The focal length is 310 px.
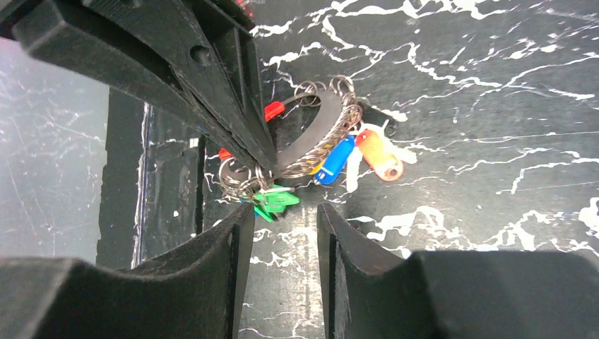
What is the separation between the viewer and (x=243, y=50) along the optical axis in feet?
0.584

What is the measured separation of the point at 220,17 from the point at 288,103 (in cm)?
14.8

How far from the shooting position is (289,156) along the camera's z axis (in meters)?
0.189

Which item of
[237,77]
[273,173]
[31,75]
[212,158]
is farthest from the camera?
[31,75]

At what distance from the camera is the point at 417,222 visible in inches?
9.71

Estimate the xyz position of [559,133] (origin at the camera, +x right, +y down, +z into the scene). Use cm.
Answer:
(19.7, -2.9, 23.0)

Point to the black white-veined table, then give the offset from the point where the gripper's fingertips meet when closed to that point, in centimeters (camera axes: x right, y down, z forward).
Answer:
(494,70), offset (16.6, -10.1, 9.9)

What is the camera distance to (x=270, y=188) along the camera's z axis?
7.77 inches

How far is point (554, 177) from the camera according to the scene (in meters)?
0.226

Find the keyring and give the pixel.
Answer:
(321, 134)

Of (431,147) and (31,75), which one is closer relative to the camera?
(431,147)

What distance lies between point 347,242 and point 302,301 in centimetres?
19.3

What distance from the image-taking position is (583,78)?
23.1 cm

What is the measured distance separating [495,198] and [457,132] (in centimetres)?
5.9

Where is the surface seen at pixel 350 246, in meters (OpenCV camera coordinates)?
(0.014, 0.021, 0.087)

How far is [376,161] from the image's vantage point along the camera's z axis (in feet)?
0.831

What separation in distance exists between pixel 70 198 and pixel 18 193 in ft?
0.282

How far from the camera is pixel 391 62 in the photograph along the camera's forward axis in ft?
0.890
